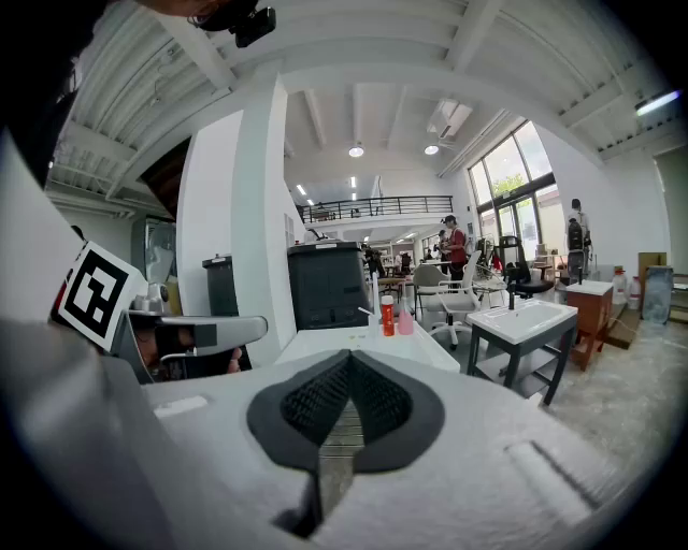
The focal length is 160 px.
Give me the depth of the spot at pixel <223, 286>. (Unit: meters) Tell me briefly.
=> 1.07 m or so.
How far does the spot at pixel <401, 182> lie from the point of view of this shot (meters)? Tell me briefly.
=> It's roughly 6.02 m from the lens.
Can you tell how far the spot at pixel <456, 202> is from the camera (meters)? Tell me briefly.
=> Somewhere near 5.73 m.
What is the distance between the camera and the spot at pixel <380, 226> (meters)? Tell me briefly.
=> Around 6.24 m.
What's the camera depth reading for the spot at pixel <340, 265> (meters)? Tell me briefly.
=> Around 1.08 m.
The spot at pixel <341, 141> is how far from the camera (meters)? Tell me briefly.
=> 5.27 m from the camera.
